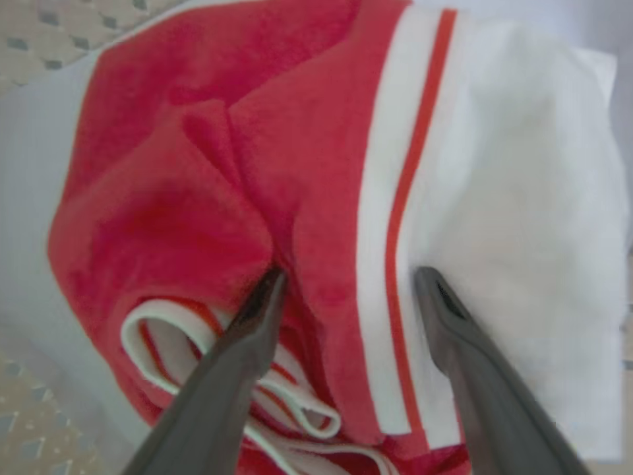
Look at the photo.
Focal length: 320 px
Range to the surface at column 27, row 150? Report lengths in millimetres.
About 124 millimetres.

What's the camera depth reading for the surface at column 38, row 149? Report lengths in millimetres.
About 124 millimetres.

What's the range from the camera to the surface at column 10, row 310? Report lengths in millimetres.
About 127 millimetres.

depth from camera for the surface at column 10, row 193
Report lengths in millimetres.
About 125 millimetres.

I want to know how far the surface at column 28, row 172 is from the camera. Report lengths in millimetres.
About 125 millimetres.

